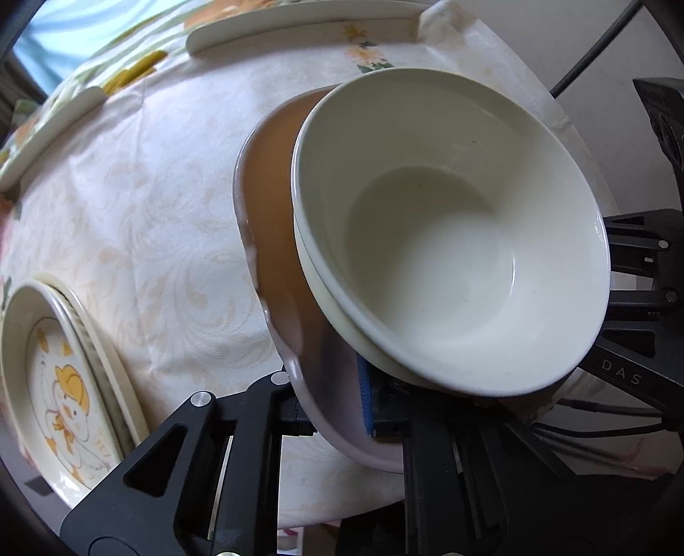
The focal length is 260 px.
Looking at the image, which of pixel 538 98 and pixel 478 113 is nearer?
pixel 478 113

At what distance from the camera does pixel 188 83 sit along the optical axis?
6.18 inches

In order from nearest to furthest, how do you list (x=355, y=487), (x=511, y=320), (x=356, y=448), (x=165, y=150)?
(x=356, y=448)
(x=511, y=320)
(x=355, y=487)
(x=165, y=150)

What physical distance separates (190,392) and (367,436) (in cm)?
10.2

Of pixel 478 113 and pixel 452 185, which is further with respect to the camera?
pixel 452 185

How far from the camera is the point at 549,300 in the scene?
0.247 feet

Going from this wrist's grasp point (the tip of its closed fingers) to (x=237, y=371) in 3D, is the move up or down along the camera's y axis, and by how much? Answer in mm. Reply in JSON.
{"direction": "down", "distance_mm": 21}

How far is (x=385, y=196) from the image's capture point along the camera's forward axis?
4.23 inches

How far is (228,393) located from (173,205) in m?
0.114

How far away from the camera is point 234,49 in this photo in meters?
0.166

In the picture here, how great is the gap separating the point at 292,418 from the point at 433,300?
0.216 ft

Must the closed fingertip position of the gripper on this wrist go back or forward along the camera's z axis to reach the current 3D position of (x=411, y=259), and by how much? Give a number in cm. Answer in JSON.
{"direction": "back", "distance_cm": 2.9}

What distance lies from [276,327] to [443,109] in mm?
105

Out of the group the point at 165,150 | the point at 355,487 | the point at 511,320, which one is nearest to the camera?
the point at 511,320

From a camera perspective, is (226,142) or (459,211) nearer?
(459,211)

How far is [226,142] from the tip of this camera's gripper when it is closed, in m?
0.139

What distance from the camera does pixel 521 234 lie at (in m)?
0.098

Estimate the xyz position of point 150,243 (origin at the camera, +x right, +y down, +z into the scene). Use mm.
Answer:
(-118, -11, 129)

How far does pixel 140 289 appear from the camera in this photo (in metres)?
0.123

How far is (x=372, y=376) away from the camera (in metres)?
0.078

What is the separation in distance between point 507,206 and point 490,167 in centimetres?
2.0

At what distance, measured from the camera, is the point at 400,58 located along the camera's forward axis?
180mm

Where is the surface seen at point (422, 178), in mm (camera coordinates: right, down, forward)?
(35, -38, 111)

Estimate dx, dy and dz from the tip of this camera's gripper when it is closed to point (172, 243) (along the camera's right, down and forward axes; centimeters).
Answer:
(-10.0, -4.6, 0.1)

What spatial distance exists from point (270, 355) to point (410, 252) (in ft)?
0.274

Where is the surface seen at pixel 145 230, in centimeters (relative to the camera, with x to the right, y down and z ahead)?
(-12.4, -2.0, 13.1)

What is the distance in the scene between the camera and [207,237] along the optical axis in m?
0.134
